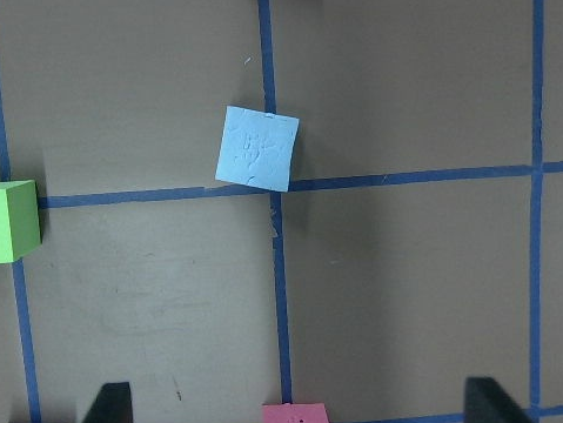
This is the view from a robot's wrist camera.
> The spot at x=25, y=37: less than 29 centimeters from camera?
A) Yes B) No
B
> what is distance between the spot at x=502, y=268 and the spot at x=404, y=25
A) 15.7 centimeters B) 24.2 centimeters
B
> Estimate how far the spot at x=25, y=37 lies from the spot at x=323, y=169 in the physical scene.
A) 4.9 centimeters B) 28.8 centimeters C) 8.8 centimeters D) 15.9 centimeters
B
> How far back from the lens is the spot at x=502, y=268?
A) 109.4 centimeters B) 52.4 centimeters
B
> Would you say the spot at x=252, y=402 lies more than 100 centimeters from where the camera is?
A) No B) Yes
A
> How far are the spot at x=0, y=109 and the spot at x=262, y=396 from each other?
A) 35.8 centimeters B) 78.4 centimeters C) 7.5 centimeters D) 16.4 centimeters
A
